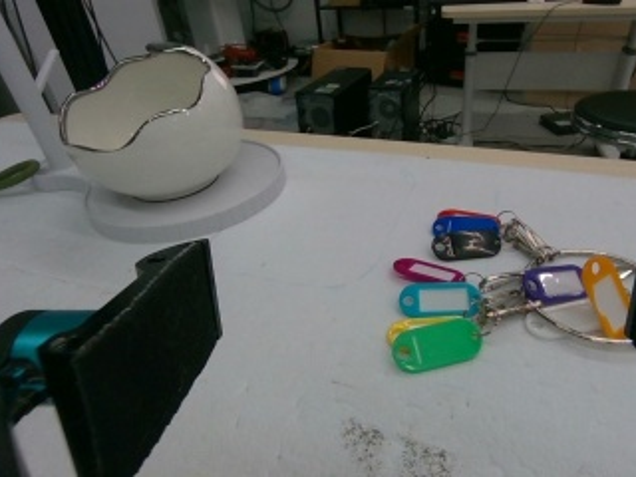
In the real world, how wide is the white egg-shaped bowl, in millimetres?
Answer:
125 mm.
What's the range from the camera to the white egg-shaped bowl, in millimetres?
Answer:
290 mm.
